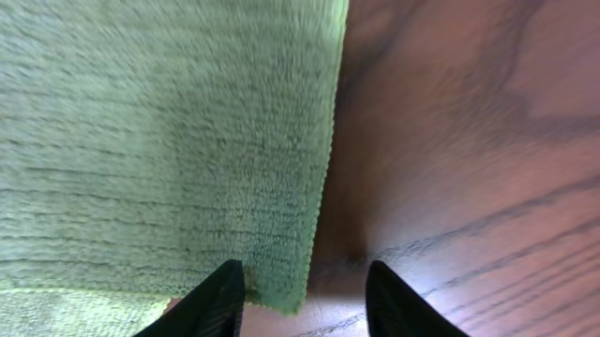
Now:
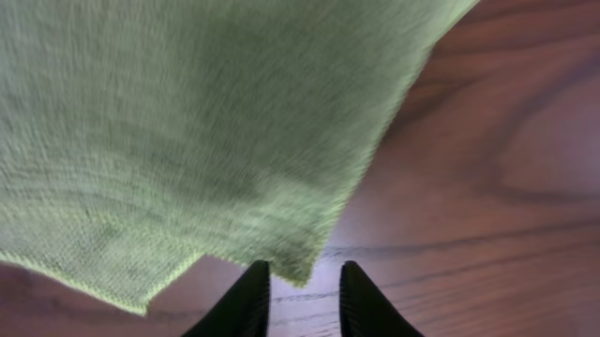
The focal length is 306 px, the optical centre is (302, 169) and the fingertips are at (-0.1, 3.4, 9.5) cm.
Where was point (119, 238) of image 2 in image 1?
[64, 303]
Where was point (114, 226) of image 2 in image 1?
[53, 292]
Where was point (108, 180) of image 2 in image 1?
[34, 239]
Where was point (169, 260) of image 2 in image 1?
[130, 318]
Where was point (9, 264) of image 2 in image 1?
out of view
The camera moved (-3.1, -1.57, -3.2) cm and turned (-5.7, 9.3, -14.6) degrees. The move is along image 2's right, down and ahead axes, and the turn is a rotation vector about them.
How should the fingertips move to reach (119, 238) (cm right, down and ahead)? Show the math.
Match in image 1: (64, 303)
Lens distortion: small
With the camera's turn undone = (64, 303) rotated by (5.7, -9.3, 14.6) degrees = (-46, 209)
Shift in x = -46 - 119 = -165 px
Pixels from centre = -46 - 302 = -348 px
Depth = (focal length × move right - pixels from centre × move ahead) / shift = (306 × (-3.1) - (-348) × (-3.2)) / (-165) = (-948.6 - 1113.6) / (-165) = -2062.2 / (-165) = 12.5 cm
Right of the camera = (x - centre x) × depth / focal length = (119 - 302) × 12.5 / 306 = -7.5 cm
Down from the camera = (y - centre y) × depth / focal length = (238 - 169) × 12.5 / 306 = 2.8 cm
Offset = (right, down, depth) - fingertips = (-7.5, 2.8, 12.5) - (-0.1, 3.4, 9.5) = (-7.4, -0.6, 3.0) cm
If I closed now, would that point be between the fingertips? no
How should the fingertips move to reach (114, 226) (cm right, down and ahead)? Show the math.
Match in image 1: (53, 292)
Lens distortion: small
With the camera's turn undone = (53, 292) rotated by (5.7, -9.3, 14.6) degrees = (-58, 194)
Shift in x = -58 - 114 = -172 px
Pixels from centre = -58 - 302 = -360 px
Depth = (focal length × move right - pixels from centre × move ahead) / shift = (306 × (-3.1) - (-360) × (-3.2)) / (-172) = (-948.6 - 1152) / (-172) = -2100.6 / (-172) = 12.2 cm
Right of the camera = (x - centre x) × depth / focal length = (114 - 302) × 12.2 / 306 = -7.5 cm
Down from the camera = (y - centre y) × depth / focal length = (226 - 169) × 12.2 / 306 = 2.3 cm
Offset = (right, down, depth) - fingertips = (-7.5, 2.3, 12.2) - (-0.1, 3.4, 9.5) = (-7.4, -1.1, 2.7) cm
If I closed now, would that point be between the fingertips? no
